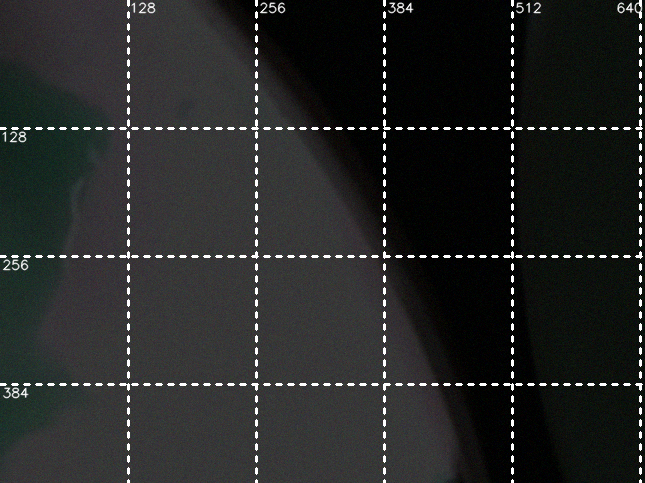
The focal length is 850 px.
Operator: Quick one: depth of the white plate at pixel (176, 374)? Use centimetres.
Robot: 11.6 cm.
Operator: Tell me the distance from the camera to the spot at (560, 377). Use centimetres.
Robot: 8.9 cm.
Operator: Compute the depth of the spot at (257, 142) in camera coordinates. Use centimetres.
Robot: 10.0 cm.
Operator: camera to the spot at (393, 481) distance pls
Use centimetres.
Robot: 10.3 cm.
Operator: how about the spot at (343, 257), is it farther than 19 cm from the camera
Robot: No.
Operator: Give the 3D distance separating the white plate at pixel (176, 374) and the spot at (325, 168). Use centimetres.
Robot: 3.7 cm.
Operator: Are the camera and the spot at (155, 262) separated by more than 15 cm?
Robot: No.
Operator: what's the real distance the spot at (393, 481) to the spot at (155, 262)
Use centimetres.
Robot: 4.1 cm.
